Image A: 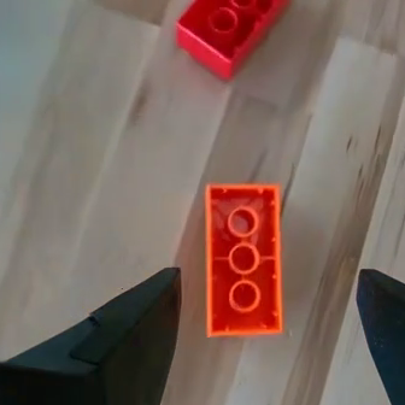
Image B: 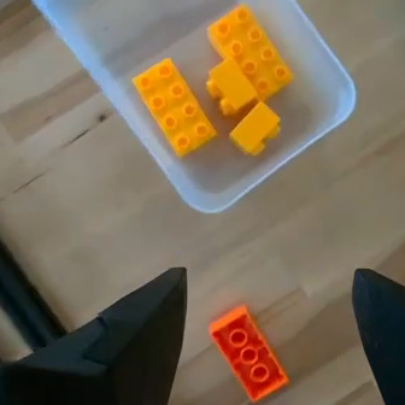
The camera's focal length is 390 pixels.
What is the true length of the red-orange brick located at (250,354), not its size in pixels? 7.0cm.
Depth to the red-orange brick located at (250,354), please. 29.7cm.
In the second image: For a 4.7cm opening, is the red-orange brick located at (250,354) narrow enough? Yes.
